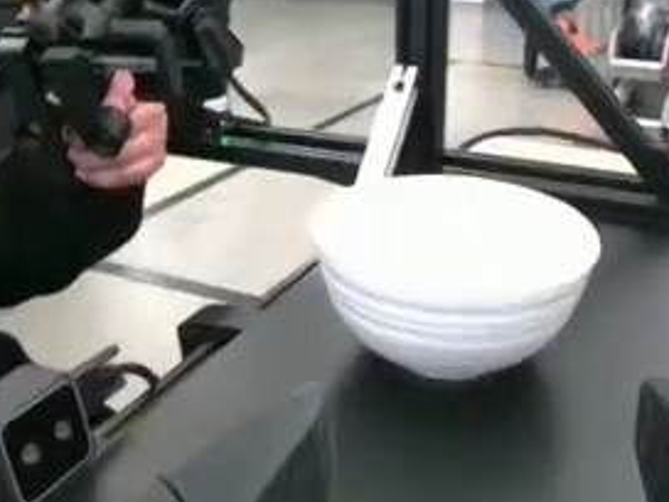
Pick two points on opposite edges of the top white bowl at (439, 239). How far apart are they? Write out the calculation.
Real span ≈ 14.3 cm
Opposite edges: (316, 242), (598, 242)
Apparent span = 598 - 316 = 282 px
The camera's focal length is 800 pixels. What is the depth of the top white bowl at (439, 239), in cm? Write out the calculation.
Depth = focal length × real span / apparent span = 800 × 14.3 / 282 = 40.6 cm
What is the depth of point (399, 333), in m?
0.379
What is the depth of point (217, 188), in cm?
274.2
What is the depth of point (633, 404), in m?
0.406
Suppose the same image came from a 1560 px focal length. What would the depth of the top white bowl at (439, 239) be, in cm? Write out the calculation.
Depth = focal length × real span / apparent span = 1560 × 14.3 / 282 = 79.1 cm
